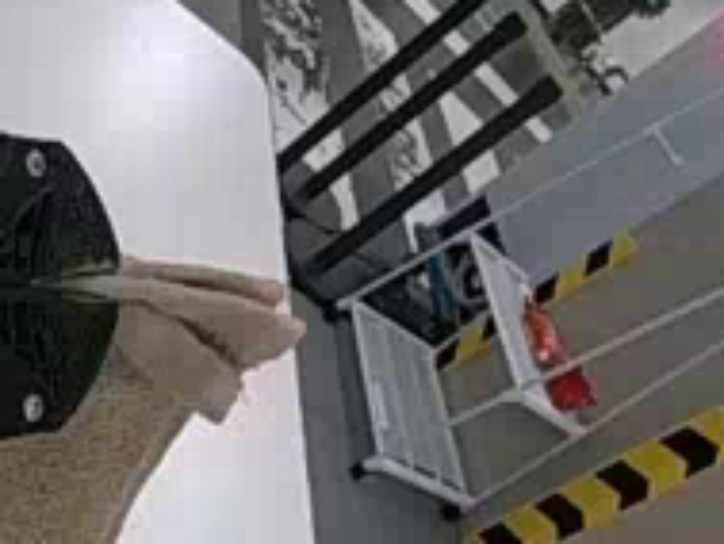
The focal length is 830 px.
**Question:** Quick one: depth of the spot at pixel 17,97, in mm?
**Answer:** 557 mm from the camera.

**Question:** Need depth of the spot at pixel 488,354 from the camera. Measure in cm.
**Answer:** Looks like 250.2 cm.

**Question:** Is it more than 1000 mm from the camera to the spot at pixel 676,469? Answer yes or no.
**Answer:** yes

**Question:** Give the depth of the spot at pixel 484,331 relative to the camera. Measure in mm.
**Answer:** Roughly 2555 mm.

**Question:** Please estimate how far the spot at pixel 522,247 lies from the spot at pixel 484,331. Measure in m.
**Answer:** I get 0.309 m.

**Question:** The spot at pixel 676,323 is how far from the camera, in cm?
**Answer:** 212.6 cm, roughly.

